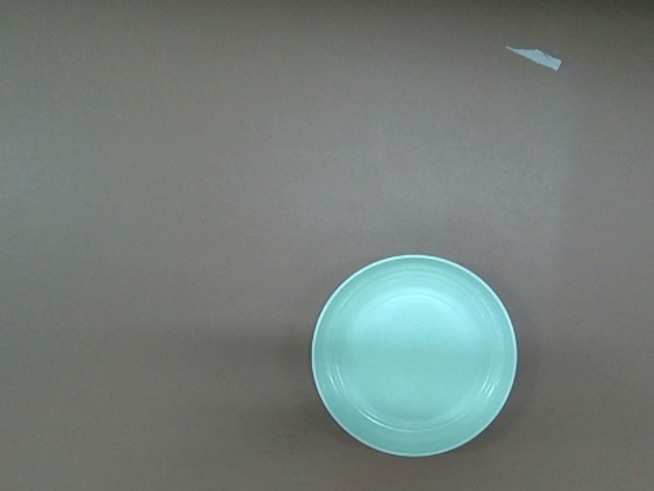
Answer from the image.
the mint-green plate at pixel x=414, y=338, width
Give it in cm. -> 19.9 cm
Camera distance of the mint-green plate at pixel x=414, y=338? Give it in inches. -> 20.9 in
